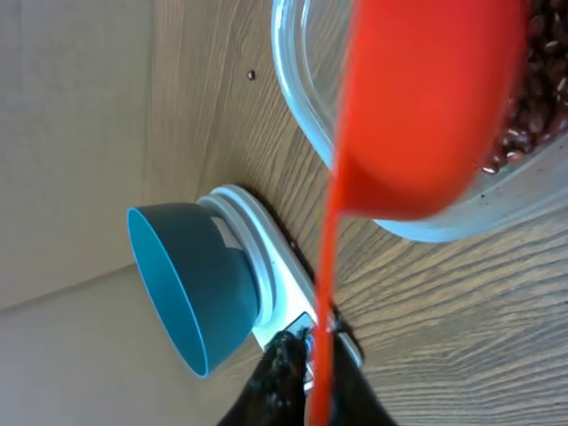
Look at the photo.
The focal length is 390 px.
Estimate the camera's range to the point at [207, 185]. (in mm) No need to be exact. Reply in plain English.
The camera is 471 millimetres from the point at [207, 185].
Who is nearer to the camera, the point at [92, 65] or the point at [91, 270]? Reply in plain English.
The point at [92, 65] is closer to the camera.
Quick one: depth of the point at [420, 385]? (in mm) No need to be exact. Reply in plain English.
The depth is 265 millimetres.
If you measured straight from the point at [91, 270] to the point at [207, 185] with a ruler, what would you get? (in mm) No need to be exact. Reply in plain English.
Around 669 millimetres, point to point.
